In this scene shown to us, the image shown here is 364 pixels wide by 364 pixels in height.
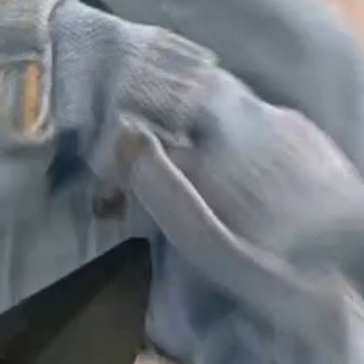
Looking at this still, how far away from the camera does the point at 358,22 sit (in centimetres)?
249.4

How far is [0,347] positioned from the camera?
64 mm

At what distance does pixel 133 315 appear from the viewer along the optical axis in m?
0.100

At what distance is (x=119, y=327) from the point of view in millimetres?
92

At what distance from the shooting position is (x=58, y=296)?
0.261ft

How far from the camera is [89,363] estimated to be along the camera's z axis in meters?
0.079

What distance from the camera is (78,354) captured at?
75 mm

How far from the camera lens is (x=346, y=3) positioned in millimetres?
2412

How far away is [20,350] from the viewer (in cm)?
6.3
